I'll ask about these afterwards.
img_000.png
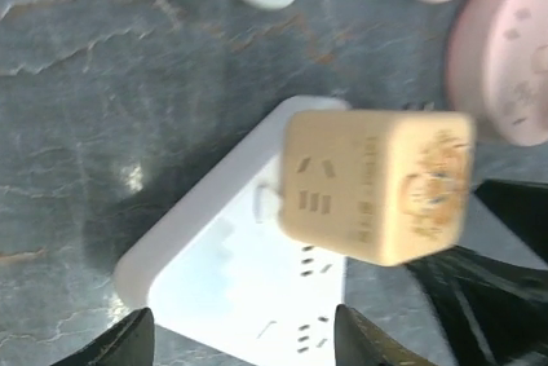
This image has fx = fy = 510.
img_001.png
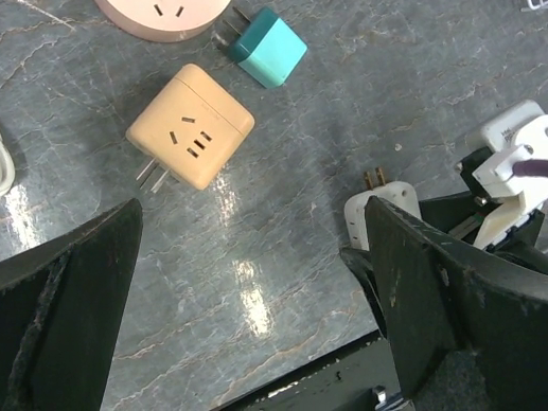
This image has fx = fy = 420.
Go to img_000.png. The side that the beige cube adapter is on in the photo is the right.
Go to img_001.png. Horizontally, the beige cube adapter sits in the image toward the left.
